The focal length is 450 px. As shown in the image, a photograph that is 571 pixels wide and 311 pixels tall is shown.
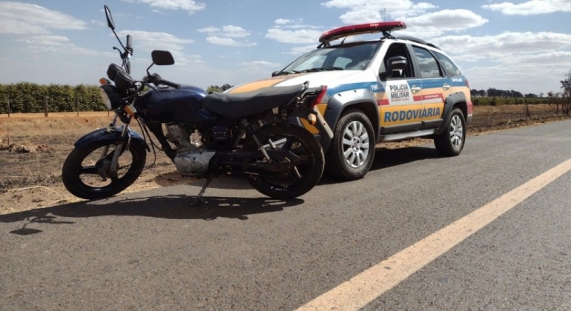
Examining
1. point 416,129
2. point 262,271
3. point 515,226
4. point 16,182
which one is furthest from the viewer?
point 416,129

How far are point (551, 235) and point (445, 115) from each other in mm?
4140

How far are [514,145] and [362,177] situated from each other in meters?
4.97

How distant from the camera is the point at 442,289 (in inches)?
100

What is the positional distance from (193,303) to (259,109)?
8.02 ft

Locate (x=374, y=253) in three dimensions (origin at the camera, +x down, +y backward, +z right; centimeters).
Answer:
(68, -311, 61)

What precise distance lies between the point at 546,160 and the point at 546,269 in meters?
4.89

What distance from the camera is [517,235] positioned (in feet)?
11.4

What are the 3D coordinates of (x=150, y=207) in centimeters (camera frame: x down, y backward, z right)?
(51, -439, -132)

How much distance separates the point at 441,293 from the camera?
2490mm

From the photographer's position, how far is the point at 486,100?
63.5 meters

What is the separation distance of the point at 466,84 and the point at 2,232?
752 centimetres

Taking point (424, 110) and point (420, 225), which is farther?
point (424, 110)

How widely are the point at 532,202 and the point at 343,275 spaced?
272cm

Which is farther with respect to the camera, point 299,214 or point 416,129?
point 416,129

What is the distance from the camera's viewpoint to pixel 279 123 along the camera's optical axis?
15.1 feet

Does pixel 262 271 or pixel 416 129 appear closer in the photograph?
pixel 262 271

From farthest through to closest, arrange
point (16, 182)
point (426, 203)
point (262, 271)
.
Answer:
point (16, 182)
point (426, 203)
point (262, 271)

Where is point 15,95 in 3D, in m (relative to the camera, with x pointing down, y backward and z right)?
(-4.90, -36.38, -21.85)

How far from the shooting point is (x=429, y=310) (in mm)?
2305

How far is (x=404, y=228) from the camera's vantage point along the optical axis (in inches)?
144

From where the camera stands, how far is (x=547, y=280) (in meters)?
2.66

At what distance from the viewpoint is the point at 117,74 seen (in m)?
4.55
